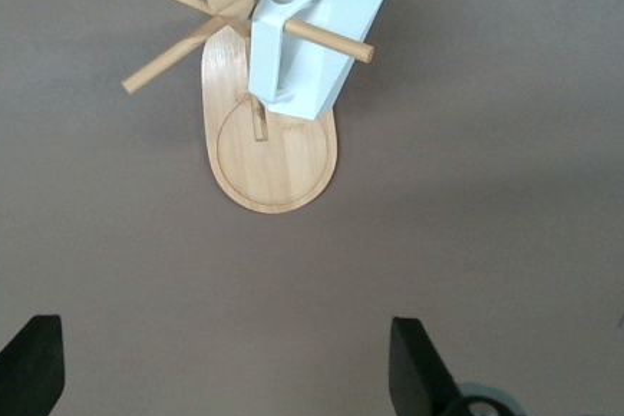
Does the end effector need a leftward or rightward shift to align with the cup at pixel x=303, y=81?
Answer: right
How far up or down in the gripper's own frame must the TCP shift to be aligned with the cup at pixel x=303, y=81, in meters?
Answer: 0.084m up
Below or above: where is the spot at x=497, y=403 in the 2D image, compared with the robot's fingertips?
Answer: below
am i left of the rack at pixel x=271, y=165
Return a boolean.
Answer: true
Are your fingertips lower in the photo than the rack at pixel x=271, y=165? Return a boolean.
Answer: true
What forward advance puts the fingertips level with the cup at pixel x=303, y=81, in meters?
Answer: 0.222m
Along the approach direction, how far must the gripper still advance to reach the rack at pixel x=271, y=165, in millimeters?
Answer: 430mm
